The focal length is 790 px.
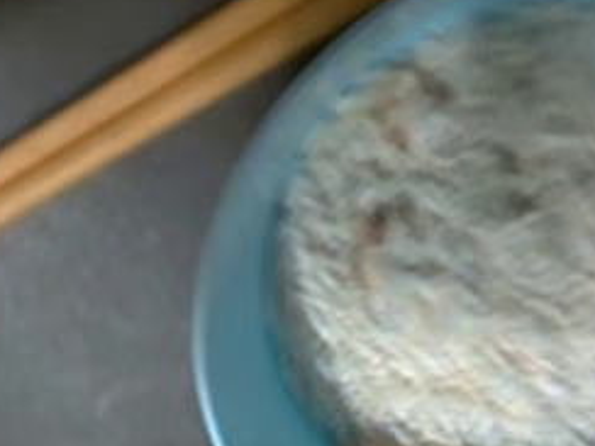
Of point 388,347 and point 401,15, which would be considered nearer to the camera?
point 401,15

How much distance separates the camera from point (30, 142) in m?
0.159

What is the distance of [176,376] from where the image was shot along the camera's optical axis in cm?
17.7

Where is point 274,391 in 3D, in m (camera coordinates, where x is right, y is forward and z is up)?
(-0.005, 0.174, -0.037)

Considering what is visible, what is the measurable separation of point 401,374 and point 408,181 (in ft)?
0.141

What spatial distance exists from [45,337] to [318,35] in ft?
0.292

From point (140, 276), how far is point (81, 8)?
5.7cm

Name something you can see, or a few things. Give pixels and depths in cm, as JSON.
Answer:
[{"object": "chopsticks", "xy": [162, 76], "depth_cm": 15.5}, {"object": "narrow brown tray", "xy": [18, 369], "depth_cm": 17.7}]

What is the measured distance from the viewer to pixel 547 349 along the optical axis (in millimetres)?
175

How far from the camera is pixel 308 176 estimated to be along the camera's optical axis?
0.532 ft

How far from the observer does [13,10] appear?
151 mm

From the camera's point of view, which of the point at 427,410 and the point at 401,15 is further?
the point at 427,410

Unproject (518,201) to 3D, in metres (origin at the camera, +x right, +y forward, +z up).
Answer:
(0.042, 0.164, 0.004)

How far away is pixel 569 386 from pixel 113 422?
0.328ft

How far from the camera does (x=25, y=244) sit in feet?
0.547

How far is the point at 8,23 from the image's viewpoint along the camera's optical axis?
0.496 feet

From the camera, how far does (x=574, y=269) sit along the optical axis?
0.169 m
